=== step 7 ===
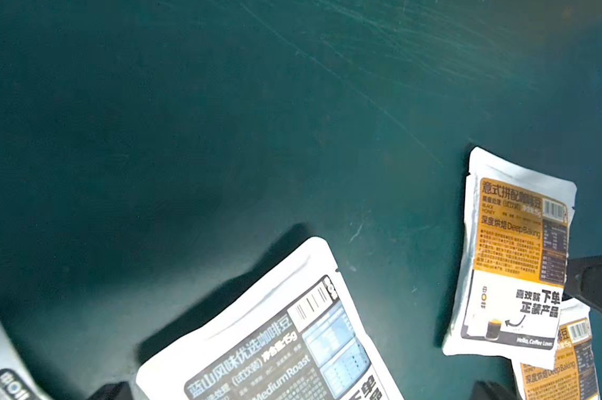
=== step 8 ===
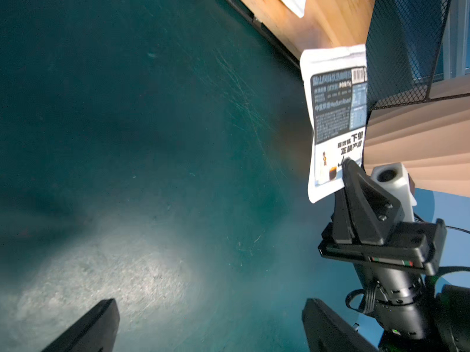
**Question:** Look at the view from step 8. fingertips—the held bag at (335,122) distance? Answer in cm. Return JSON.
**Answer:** {"estimate_cm": 17.4}

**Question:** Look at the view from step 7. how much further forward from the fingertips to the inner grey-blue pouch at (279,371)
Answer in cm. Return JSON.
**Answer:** {"estimate_cm": 4.6}

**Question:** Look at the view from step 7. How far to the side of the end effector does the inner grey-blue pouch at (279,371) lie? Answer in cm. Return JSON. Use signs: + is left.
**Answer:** {"left_cm": 1.1}

